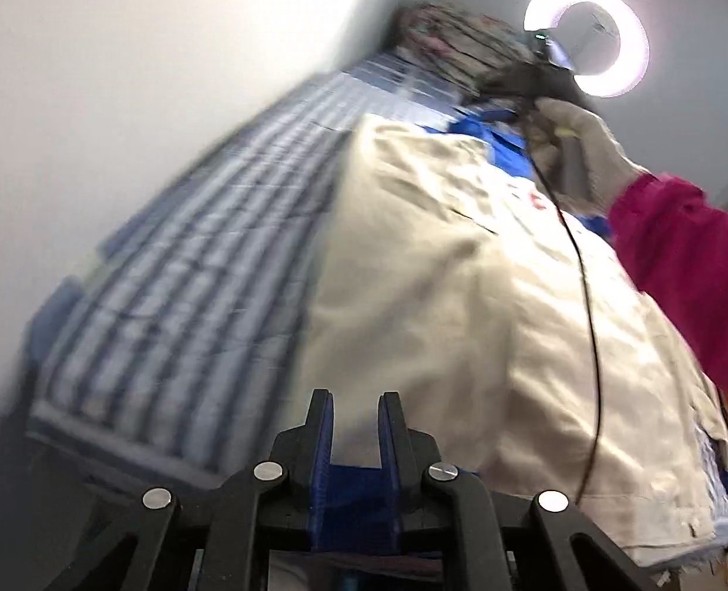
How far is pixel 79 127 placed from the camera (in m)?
0.14

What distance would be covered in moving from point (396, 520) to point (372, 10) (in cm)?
95.3

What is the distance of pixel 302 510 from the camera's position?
0.06m

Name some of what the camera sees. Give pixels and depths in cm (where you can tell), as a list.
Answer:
- blue-and-white striped bed cover (211, 268): 22.0 cm
- beige jacket (470, 304)
- ring light (587, 45)

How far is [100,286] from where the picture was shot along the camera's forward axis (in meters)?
0.18

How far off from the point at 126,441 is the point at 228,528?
128mm

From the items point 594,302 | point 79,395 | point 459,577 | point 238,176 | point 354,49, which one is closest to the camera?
point 459,577

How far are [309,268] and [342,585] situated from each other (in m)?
0.38

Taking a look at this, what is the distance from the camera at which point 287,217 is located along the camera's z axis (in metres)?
0.28

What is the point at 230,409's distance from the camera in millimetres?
170

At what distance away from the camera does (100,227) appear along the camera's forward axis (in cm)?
20.8

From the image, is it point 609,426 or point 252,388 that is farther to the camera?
point 609,426

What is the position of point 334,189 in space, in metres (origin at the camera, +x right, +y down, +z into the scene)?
(-0.027, -0.097, 0.319)

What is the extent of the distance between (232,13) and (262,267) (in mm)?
237

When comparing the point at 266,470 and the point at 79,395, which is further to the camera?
the point at 79,395

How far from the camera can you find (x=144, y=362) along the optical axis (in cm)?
16.6

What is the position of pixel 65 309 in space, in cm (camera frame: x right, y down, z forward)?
(-17.7, 0.6, 16.1)

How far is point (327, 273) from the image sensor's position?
0.812ft
